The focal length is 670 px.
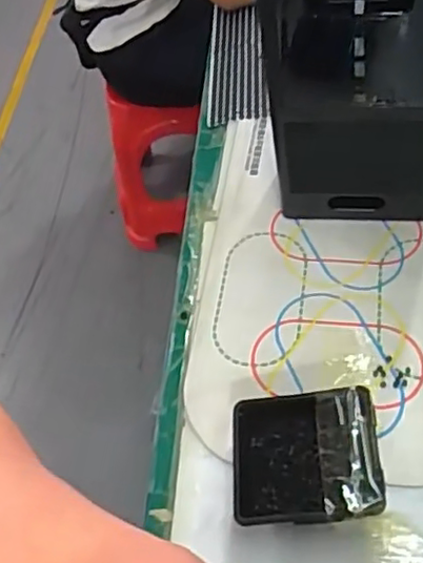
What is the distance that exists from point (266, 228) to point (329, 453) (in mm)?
332

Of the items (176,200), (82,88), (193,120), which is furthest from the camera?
(82,88)

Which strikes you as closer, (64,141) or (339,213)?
(339,213)

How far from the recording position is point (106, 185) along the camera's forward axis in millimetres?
2048

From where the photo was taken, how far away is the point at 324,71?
0.75m

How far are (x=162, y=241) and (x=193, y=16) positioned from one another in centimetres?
66.0

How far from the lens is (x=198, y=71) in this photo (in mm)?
1327

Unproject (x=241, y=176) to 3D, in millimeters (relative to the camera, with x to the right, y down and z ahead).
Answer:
(42, -148, 947)

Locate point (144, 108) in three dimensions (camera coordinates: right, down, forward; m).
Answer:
(-0.147, -0.381, 1.469)

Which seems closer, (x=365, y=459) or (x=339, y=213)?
(x=365, y=459)

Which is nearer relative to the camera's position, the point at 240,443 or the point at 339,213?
the point at 240,443

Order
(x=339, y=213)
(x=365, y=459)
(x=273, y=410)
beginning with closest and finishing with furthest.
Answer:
1. (x=365, y=459)
2. (x=273, y=410)
3. (x=339, y=213)

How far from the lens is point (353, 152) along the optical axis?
29.71 inches

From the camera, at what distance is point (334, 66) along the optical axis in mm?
736

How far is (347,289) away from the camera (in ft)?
2.66

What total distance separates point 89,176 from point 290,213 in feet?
4.27

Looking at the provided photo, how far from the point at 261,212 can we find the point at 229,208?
4.9cm

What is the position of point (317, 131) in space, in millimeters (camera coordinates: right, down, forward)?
(118, -167, 736)

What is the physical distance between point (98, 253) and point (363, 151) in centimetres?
141.9

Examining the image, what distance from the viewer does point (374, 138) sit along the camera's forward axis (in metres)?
0.72

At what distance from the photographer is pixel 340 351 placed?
759mm

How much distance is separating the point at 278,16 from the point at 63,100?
5.124 ft

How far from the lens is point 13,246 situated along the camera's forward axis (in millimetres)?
2128
